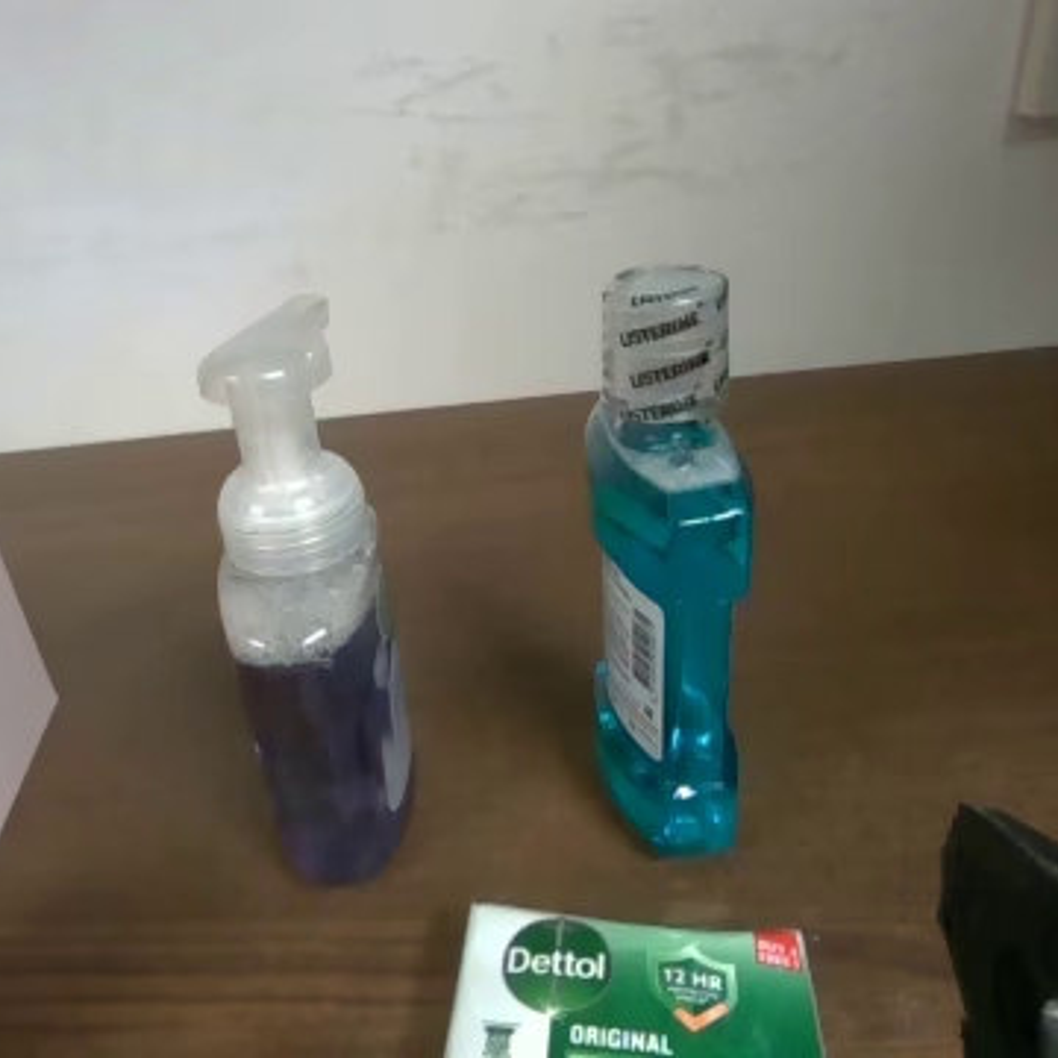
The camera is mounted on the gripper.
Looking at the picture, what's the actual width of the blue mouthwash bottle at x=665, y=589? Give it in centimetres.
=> Around 3.9 centimetres, I'd say.
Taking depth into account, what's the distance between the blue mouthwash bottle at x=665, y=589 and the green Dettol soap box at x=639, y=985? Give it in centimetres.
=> They're about 9.7 centimetres apart.
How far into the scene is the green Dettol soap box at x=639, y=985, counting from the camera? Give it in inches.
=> The green Dettol soap box at x=639, y=985 sits about 9.1 inches away.
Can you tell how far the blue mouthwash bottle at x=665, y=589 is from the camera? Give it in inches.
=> Roughly 9.6 inches from the viewpoint.
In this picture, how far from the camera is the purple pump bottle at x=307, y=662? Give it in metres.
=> It's roughly 0.257 metres from the lens.
